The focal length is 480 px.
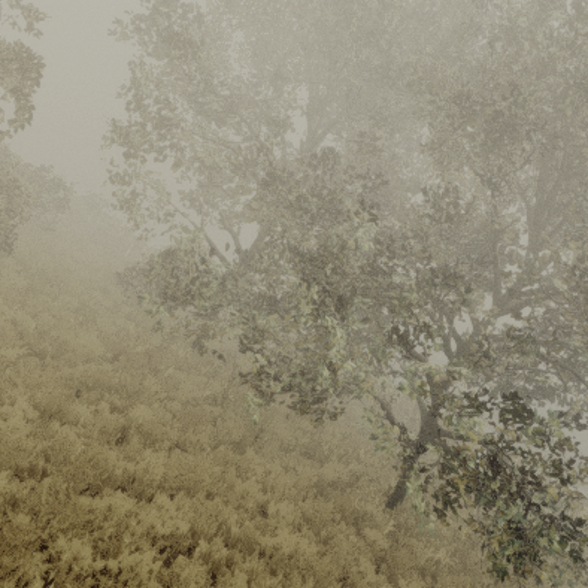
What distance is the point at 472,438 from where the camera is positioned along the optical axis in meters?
7.51

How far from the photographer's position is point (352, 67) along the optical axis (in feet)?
41.5

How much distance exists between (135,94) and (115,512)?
10.5 meters

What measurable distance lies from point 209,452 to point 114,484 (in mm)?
2445

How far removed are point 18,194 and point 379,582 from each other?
14200 millimetres

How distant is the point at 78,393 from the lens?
9.74 m

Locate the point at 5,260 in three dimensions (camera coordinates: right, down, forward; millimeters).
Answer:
(-7957, -1019, 13551)

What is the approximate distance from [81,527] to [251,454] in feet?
15.5

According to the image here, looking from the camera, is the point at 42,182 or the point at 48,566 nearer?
the point at 48,566

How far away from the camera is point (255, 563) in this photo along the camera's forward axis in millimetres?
6871

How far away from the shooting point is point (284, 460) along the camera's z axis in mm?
11230

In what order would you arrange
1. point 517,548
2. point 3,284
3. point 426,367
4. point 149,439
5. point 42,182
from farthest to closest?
point 42,182 → point 3,284 → point 149,439 → point 426,367 → point 517,548

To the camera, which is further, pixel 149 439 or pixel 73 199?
pixel 73 199

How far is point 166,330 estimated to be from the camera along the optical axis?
15.7m

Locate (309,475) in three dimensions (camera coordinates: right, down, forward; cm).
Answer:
(35, 360, 1011)

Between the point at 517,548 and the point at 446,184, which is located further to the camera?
the point at 446,184

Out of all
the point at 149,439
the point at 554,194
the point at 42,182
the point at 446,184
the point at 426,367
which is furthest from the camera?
the point at 42,182

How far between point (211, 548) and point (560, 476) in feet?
17.4

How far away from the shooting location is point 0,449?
6.38 metres

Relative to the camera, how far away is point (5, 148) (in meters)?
18.2

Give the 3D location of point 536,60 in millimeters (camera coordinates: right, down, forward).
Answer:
(4783, -4612, 8753)

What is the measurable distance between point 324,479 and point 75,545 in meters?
6.45

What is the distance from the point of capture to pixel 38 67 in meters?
10.4
